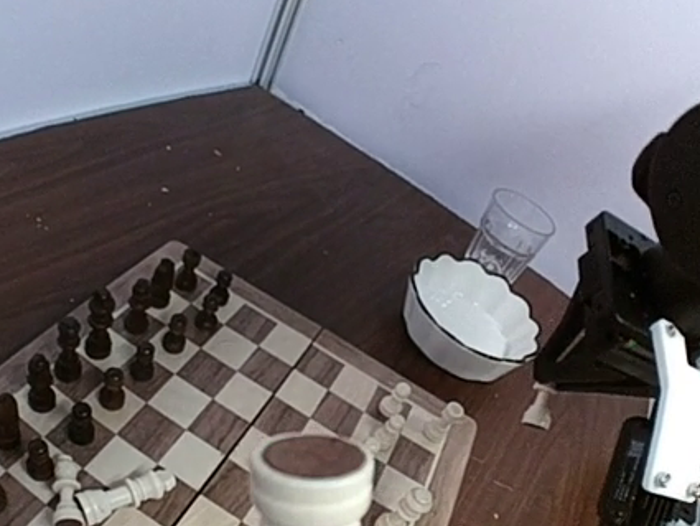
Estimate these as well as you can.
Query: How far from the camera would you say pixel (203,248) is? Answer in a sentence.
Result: The estimated depth of pixel (203,248) from the camera is 48.4 cm.
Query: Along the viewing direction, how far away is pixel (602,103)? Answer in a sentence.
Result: Pixel (602,103) has a depth from the camera of 63.9 cm.
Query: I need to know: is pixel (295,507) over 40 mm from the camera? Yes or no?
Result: yes
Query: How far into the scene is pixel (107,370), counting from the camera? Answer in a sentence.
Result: In camera coordinates, pixel (107,370) has a depth of 29.2 cm.
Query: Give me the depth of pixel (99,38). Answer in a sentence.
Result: Pixel (99,38) lies at roughly 56.1 cm from the camera.
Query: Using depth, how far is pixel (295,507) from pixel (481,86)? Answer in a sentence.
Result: The actual distance between pixel (295,507) and pixel (481,86) is close to 72.7 cm.
